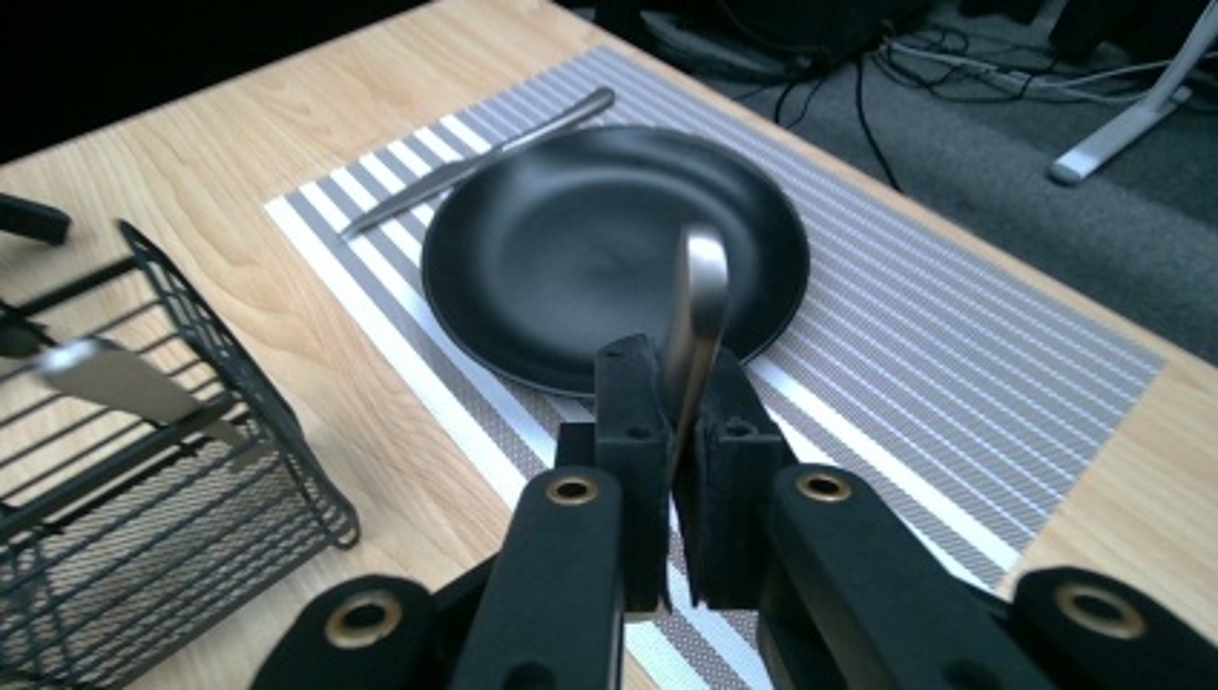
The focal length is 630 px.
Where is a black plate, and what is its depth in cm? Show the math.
Pixel: (552, 242)
Edge pixels: (430, 298), (794, 214)
Size in the image = √((794 - 430)² + (298 - 214)²) = 374 px
Actual size ≈ 20.7 cm
Distance from the camera = focal length · actual size / size in the image = 630 · 20.7 / 374 = 34.9 cm
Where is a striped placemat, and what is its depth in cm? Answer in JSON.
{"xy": [949, 386], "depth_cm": 31.6}
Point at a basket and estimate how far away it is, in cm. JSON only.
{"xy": [159, 573], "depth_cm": 25.9}
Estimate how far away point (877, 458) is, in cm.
29.4
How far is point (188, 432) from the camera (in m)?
0.169
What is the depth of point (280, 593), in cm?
26.4
